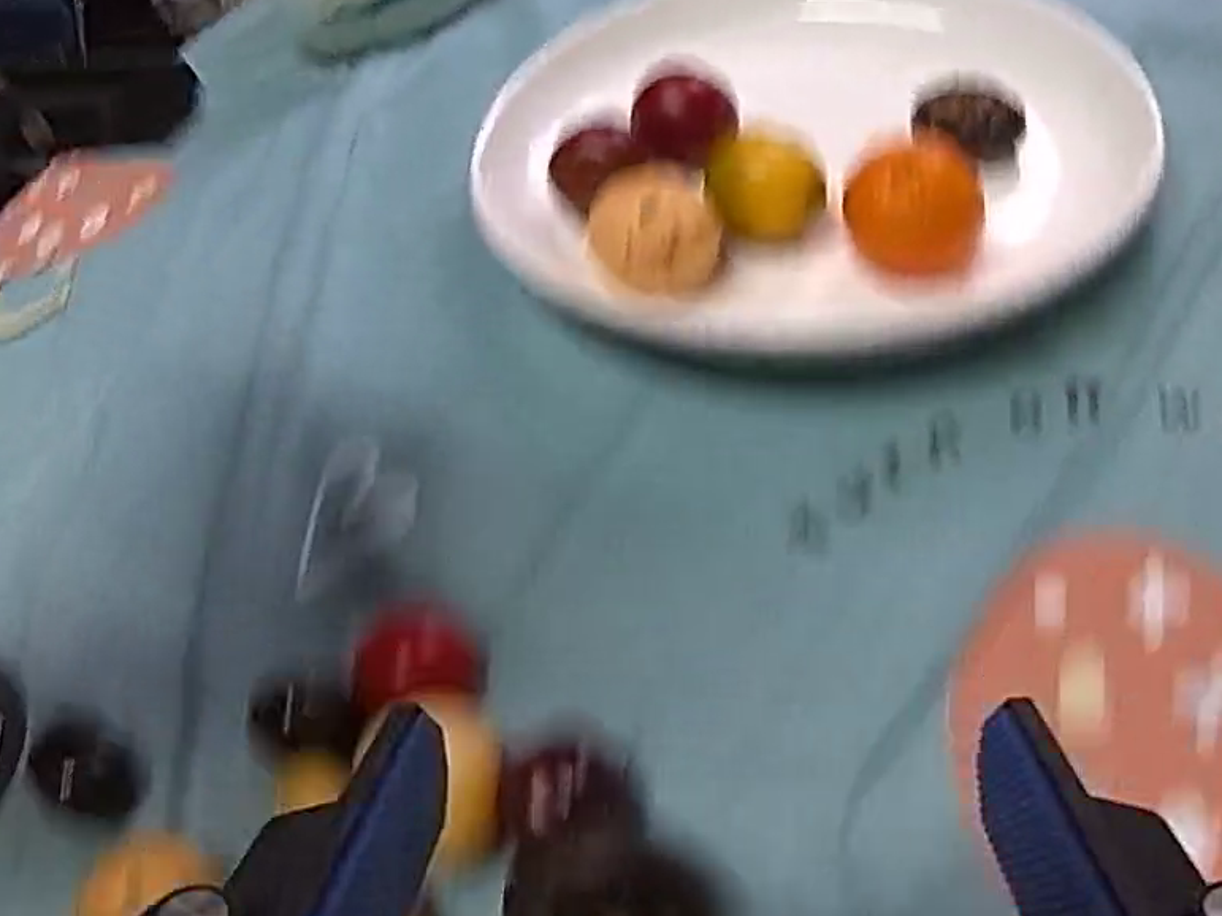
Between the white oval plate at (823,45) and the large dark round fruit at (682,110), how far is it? It's about 10.6 cm.
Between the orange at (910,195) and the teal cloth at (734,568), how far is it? It's about 12.5 cm.
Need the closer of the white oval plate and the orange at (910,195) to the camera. I'd say the orange.
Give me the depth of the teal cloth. The depth is 25.8 cm.
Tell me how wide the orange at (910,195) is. Just about 4.4 cm.
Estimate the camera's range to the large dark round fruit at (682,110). Around 33.5 cm.
